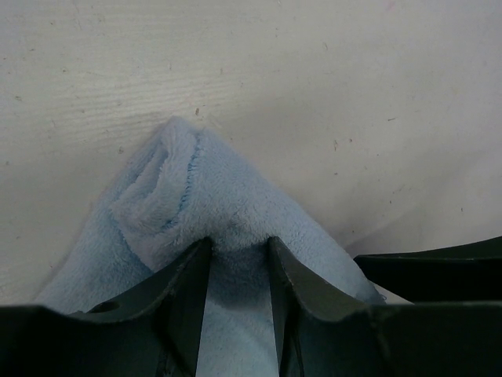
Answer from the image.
Along the direction of approach, how far does the blue towel seen at (185,190) lie ahead of the tips?
Answer:
1.4 cm
right shift needed to reach the blue towel seen at (185,190)?
[1] No
[2] Yes
Answer:
[1]
